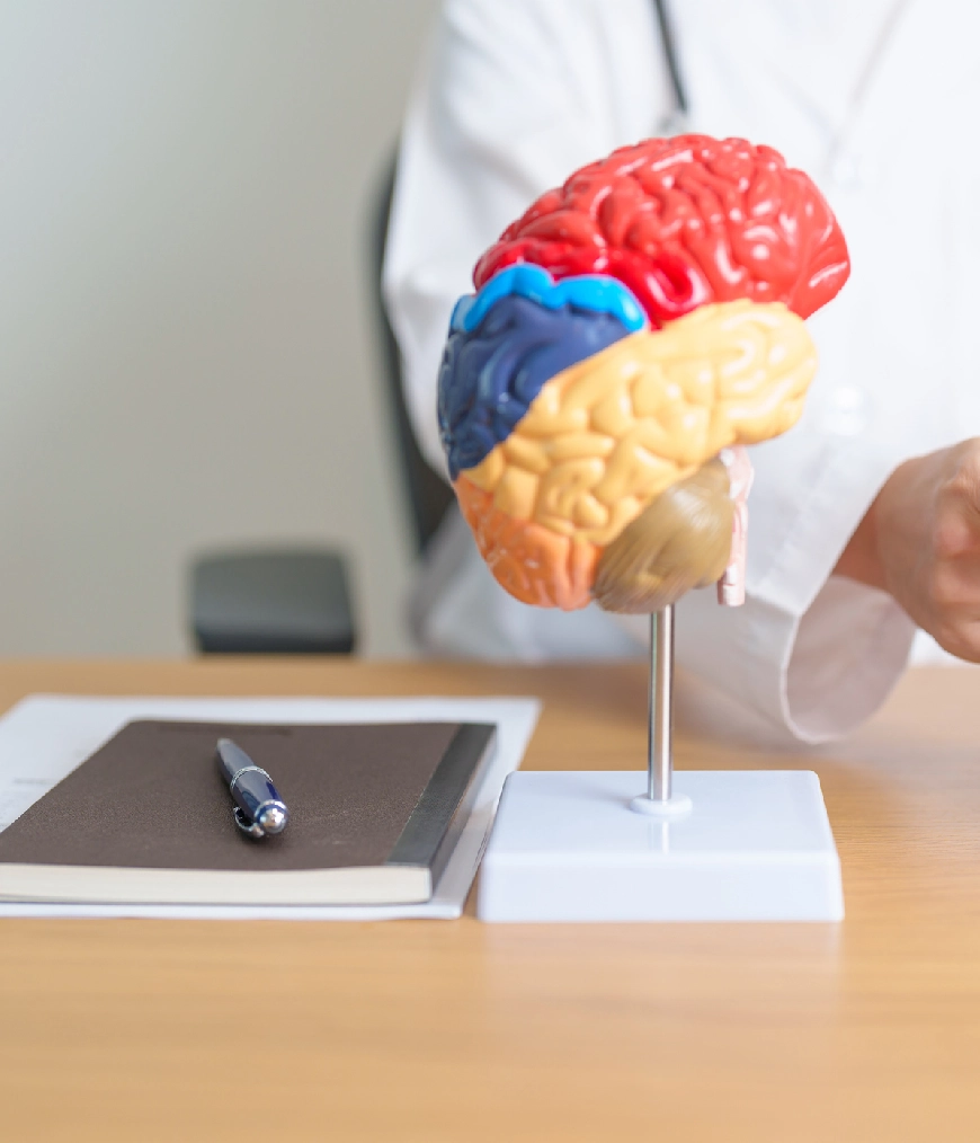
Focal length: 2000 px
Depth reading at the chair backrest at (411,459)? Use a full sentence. The chair backrest at (411,459) sits 1321mm from the camera.
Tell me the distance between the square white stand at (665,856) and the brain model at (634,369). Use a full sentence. A straight line from the square white stand at (665,856) to the brain model at (634,369) would be 176mm long.
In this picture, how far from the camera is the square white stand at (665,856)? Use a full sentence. Relative to the camera, the square white stand at (665,856) sits at a depth of 715mm.
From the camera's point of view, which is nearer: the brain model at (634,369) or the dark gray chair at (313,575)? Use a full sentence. Measured from the camera, the closer of the brain model at (634,369) and the dark gray chair at (313,575) is the brain model.
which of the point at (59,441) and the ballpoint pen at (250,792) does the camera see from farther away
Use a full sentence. Measured from the camera, the farther of the point at (59,441) and the ballpoint pen at (250,792) is the point at (59,441).
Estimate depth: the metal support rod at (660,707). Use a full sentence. From the lens, the metal support rod at (660,707) is about 752mm away.
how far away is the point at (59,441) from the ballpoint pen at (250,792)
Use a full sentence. The direct distance between the ballpoint pen at (250,792) and the point at (59,441) works out to 1045mm.
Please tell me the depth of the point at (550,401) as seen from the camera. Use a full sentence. The point at (550,401) is at a depth of 673mm.
